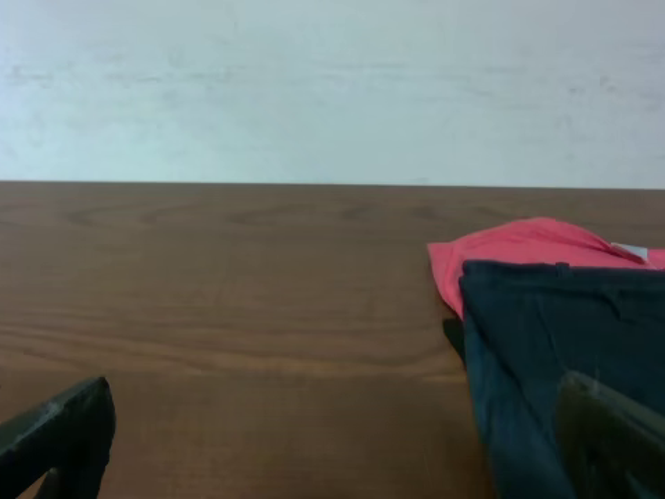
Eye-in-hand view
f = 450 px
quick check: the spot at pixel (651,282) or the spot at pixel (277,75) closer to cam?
the spot at pixel (651,282)
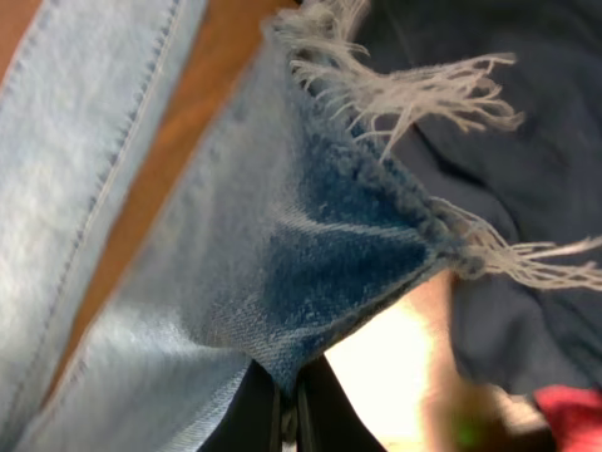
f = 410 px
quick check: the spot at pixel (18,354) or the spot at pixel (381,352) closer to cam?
the spot at pixel (381,352)
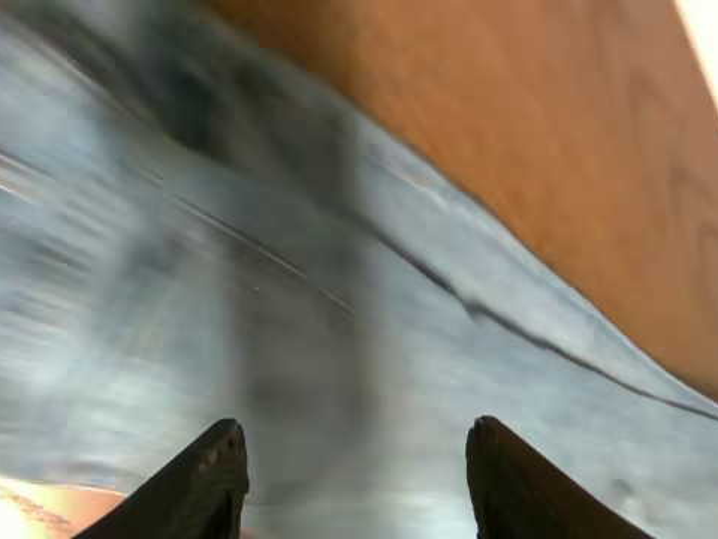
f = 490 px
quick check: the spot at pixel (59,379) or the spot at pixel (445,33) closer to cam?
the spot at pixel (59,379)
